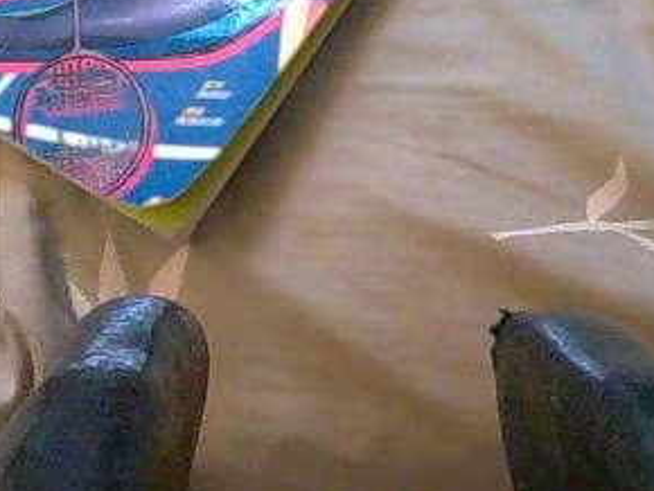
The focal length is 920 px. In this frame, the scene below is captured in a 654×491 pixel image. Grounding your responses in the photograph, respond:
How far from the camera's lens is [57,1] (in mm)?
255

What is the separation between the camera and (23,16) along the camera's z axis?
25.2cm

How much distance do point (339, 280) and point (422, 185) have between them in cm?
3.6

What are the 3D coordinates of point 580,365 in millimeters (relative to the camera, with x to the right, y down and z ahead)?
(23, 11, 80)

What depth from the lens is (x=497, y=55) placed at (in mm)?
265

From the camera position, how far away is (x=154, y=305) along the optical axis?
0.309ft

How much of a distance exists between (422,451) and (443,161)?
84 mm

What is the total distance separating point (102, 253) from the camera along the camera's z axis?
0.814 ft

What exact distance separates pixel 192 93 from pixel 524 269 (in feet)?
0.340

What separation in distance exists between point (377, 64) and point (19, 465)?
0.214m

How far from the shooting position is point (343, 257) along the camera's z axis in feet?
0.824

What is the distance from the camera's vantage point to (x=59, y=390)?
72 mm

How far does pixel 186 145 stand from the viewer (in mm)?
239

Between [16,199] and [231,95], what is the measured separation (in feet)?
0.216

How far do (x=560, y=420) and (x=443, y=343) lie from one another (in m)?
0.172

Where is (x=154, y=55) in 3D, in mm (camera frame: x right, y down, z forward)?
(-47, -52, 248)

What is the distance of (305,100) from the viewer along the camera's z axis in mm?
259

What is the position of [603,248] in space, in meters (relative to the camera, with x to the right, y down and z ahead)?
(0.078, 0.001, 0.254)
